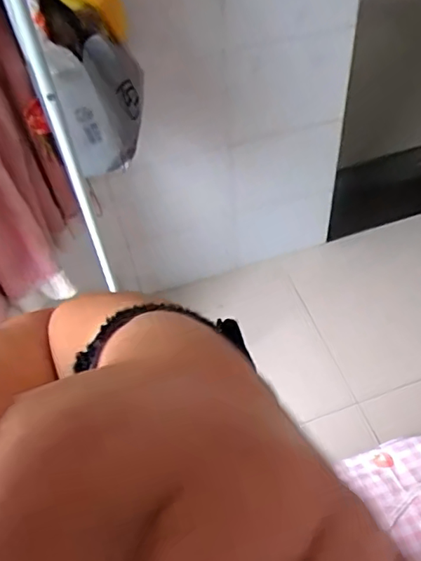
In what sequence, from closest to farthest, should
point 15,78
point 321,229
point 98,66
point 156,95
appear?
point 98,66
point 15,78
point 156,95
point 321,229

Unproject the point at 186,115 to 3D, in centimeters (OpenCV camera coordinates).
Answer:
(-5.2, -40.1, 141.8)

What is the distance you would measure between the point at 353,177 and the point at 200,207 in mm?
601

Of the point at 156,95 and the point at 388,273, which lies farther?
the point at 388,273

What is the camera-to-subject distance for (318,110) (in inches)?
56.13

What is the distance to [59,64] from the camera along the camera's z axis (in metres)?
0.92

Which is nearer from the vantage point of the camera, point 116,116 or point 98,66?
point 98,66

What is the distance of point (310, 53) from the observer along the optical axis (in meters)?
1.30

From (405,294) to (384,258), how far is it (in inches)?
5.34

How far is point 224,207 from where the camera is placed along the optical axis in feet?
5.35

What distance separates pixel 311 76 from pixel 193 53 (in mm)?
290

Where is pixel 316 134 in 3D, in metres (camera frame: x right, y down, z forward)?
(0.284, -0.379, 1.477)

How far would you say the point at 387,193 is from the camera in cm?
180.6

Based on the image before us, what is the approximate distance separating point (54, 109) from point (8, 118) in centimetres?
27.1

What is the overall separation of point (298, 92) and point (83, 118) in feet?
2.06

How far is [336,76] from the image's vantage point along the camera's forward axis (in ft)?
4.43

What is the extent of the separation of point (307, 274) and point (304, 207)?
0.790ft

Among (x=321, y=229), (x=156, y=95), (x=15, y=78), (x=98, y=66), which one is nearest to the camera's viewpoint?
(x=98, y=66)

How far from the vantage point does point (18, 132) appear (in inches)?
43.35

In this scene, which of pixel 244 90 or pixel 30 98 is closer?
pixel 30 98

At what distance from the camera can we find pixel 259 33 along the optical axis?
4.059ft

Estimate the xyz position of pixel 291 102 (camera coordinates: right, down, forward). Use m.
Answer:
(0.207, -0.438, 1.412)

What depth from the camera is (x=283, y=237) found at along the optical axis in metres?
1.70
